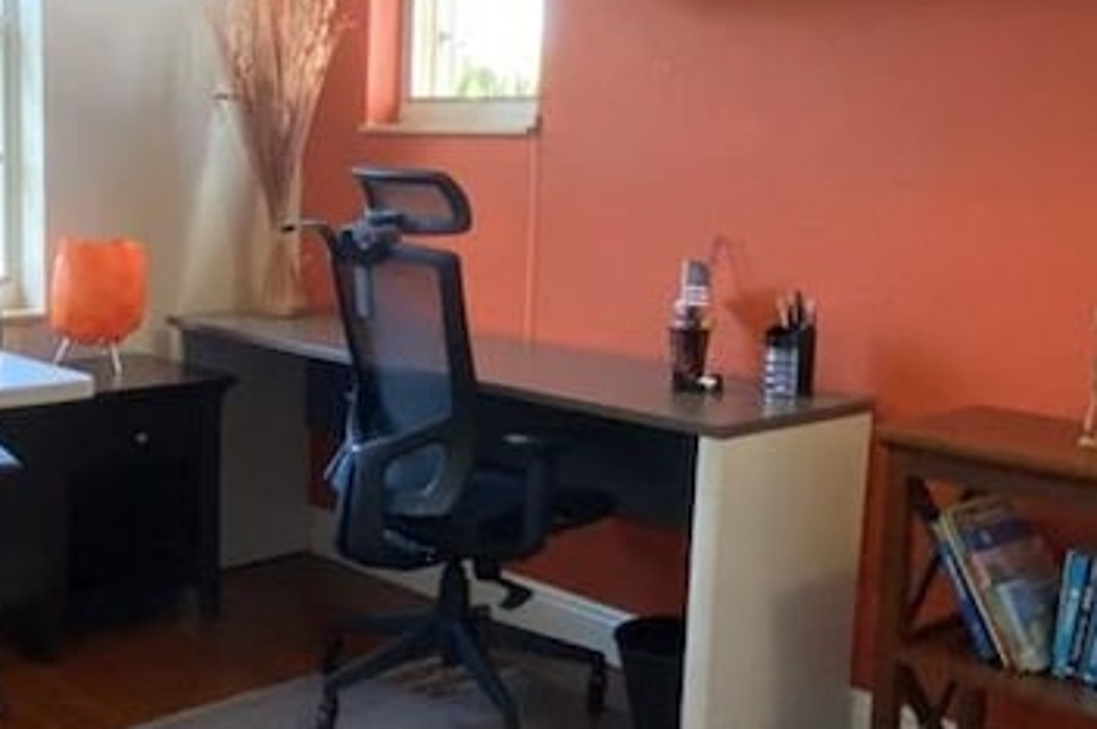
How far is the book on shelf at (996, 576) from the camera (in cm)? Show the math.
Opposite edges: (972, 500), (1042, 674)
Actual size ≈ 31.9 cm
Size in the image = √((1042 − 972)² + (674 − 500)²) = 188 px
Focal length ≈ 1400 px
Depth = focal length × actual size / size in the image = 1400 × 31.9 / 188 = 237.6 cm
